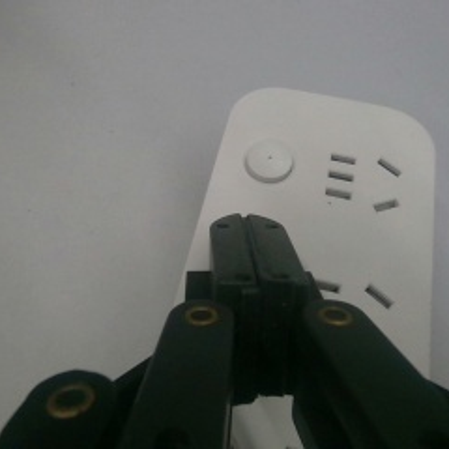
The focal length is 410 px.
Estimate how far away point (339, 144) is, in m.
0.129
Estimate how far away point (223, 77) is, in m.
0.184
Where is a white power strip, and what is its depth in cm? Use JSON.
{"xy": [354, 225], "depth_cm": 11.8}
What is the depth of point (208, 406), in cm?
5.1
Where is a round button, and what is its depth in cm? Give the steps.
Pixel: (268, 161)
Edges: (246, 161), (292, 161)
Span in the image = 292 - 246 = 46 px
Real span ≈ 1.4 cm
Depth = focal length · real span / span in the image = 410 · 1.4 / 46 = 12.5 cm
